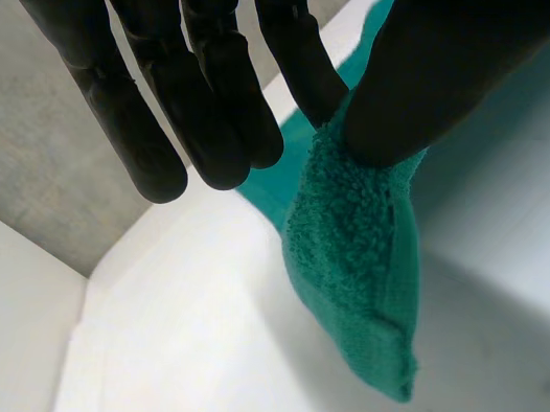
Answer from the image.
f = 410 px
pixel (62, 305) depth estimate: 548 millimetres
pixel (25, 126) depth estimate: 584 millimetres
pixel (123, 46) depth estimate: 590 millimetres
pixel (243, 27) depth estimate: 640 millimetres
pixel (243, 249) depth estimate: 343 millimetres
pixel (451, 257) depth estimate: 205 millimetres
